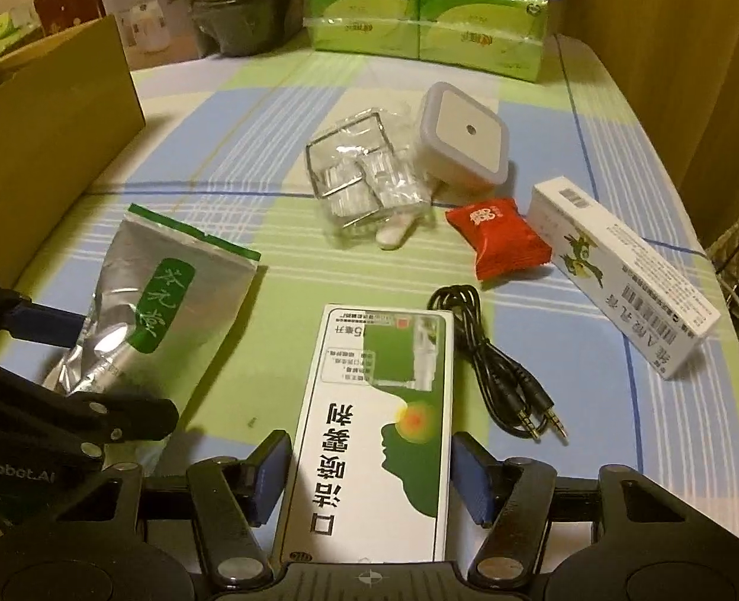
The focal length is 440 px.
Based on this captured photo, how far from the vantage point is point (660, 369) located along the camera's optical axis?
0.194 metres

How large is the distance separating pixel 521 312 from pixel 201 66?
1.634 feet

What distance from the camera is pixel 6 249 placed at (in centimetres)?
24.3

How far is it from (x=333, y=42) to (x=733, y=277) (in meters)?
0.719

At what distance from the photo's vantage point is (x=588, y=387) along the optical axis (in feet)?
0.636

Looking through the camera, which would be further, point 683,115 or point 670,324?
point 683,115

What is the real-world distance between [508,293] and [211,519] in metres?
0.200

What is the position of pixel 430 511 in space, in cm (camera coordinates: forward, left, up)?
(11.9, -1.8, -6.2)

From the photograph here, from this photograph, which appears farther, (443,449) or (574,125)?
(574,125)

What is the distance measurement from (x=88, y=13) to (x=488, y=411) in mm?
687

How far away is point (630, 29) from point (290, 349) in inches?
26.43

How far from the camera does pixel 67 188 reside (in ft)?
0.980

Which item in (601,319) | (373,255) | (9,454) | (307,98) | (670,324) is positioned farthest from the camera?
(307,98)

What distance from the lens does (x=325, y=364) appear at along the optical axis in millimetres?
153

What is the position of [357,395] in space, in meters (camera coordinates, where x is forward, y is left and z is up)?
(0.145, 0.004, -0.031)

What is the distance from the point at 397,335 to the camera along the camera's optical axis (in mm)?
159

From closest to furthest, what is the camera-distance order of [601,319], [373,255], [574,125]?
[601,319], [373,255], [574,125]

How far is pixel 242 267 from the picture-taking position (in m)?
0.226

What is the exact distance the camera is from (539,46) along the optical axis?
0.371 m

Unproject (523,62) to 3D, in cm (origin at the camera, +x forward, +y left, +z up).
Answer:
(39.1, -15.7, 24.8)

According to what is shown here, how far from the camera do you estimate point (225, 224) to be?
279 mm

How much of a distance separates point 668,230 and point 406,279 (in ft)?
0.656

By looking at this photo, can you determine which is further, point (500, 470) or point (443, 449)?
point (443, 449)
